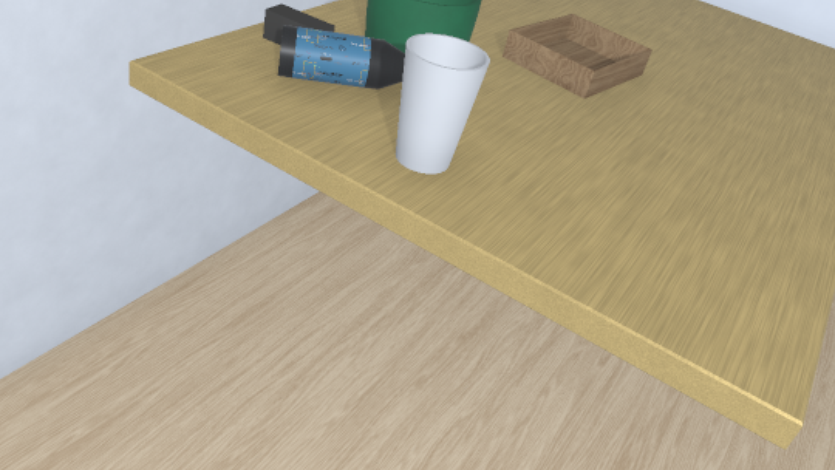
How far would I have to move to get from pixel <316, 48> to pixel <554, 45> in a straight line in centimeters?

40.9

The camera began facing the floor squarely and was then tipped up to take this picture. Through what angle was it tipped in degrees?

55

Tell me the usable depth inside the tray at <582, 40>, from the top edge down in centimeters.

3.6

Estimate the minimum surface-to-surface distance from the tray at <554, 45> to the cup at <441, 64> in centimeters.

26.3

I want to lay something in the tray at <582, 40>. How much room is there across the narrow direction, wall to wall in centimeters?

12.6

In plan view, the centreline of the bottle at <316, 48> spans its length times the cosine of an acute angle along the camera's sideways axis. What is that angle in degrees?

6

